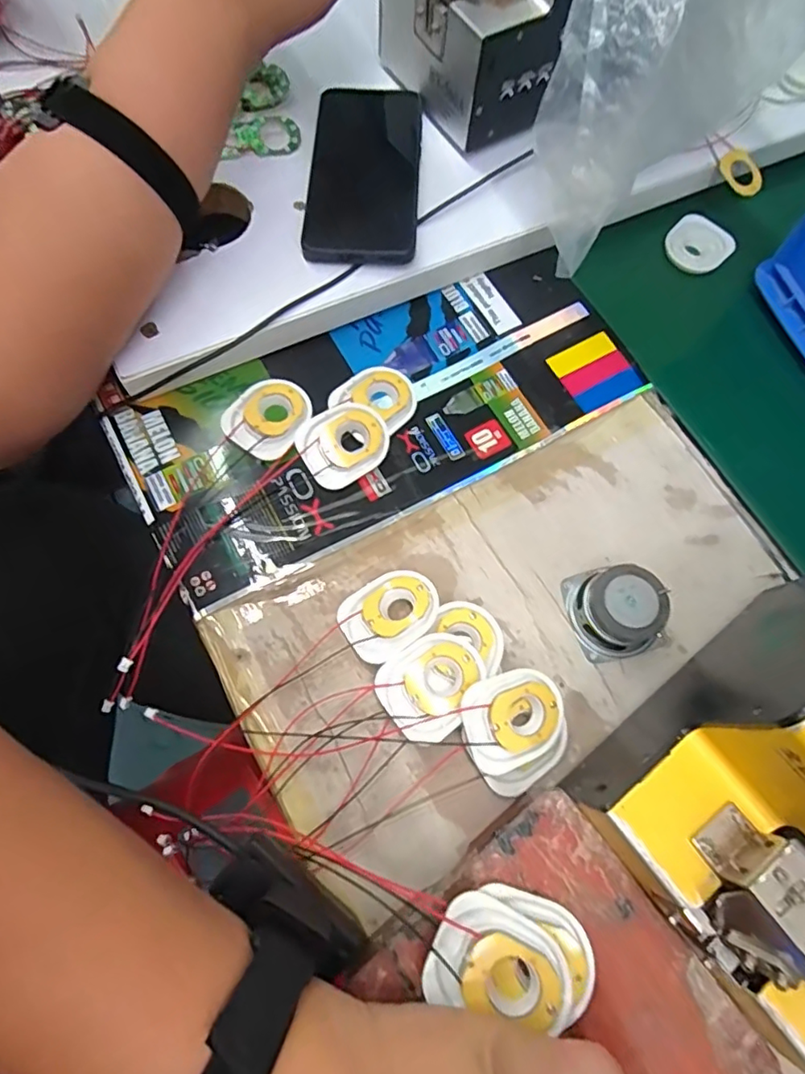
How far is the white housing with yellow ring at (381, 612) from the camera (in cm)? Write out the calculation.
Edge pixels: (348, 643), (434, 585)
Real span across the line of sight: about 6.1 cm
Span in pixels = sqrt((434 - 348)^2 + (643 - 585)^2) = 104 px
Focal length: about 560 px
Distance = focal length * real span / span in pixels = 560 * 6.1 / 104 = 32.8 cm
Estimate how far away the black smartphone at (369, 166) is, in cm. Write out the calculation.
Edge pixels: (366, 89), (357, 265)
Real span across the line of sight: about 13.0 cm
Span in pixels = sqrt((366 - 357)^2 + (265 - 89)^2) = 176 px
Distance = focal length * real span / span in pixels = 560 * 13.0 / 176 = 41.4 cm
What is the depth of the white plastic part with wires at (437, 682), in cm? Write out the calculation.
Edge pixels: (391, 718), (479, 655)
Real span across the line of sight: about 5.9 cm
Span in pixels = sqrt((479 - 391)^2 + (718 - 655)^2) = 108 px
Distance = focal length * real span / span in pixels = 560 * 5.9 / 108 = 30.6 cm
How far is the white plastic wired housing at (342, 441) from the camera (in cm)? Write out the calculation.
Edge pixels: (305, 466), (383, 420)
Real span across the line of sight: about 6.0 cm
Span in pixels = sqrt((383 - 305)^2 + (466 - 420)^2) = 91 px
Distance = focal length * real span / span in pixels = 560 * 6.0 / 91 = 36.9 cm
